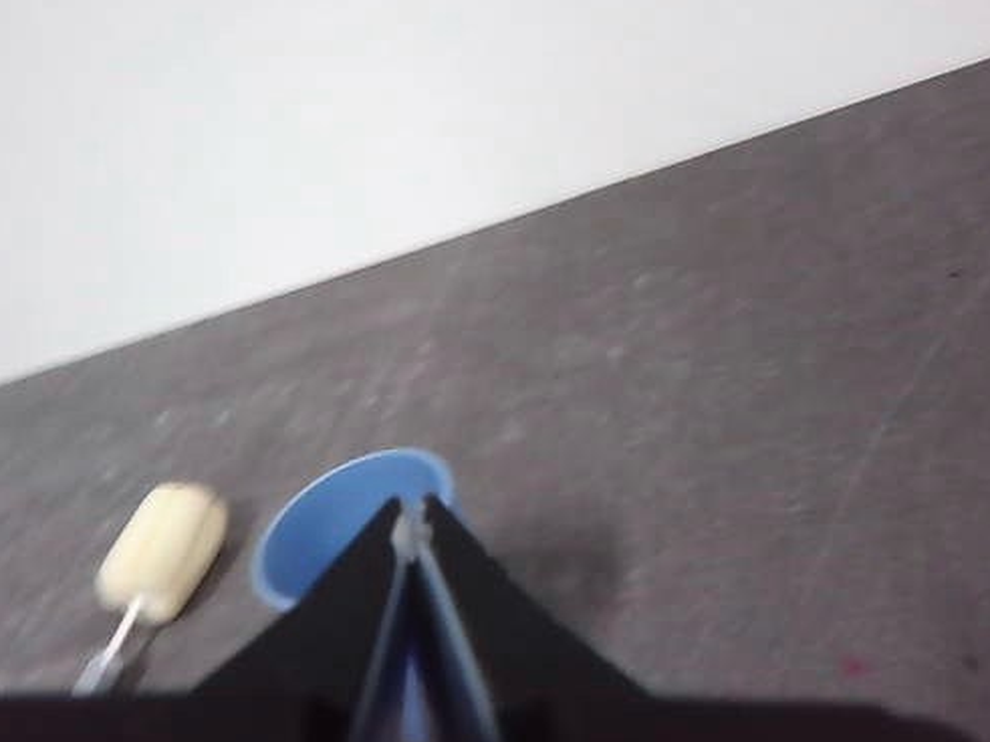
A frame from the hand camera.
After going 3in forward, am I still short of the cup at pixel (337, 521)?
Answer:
Yes
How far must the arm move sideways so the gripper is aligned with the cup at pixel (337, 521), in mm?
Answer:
31mm to the left
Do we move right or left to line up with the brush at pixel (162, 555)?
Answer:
Left
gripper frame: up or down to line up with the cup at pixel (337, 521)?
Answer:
Down
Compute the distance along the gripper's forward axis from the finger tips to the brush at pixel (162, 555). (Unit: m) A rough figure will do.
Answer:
Roughly 0.32m
